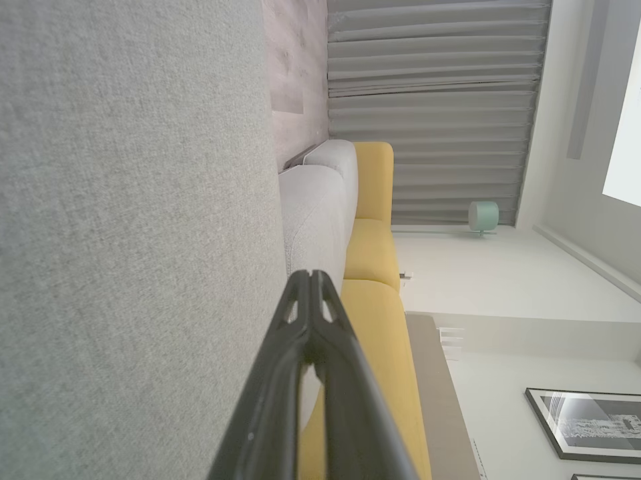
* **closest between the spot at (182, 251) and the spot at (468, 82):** the spot at (182, 251)
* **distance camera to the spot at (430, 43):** 3.17 m
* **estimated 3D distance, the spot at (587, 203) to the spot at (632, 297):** 0.99 m
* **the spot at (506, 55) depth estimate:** 3.13 m
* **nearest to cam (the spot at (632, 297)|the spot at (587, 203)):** the spot at (632, 297)
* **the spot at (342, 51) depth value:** 3.29 m
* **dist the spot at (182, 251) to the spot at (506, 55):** 3.87 m
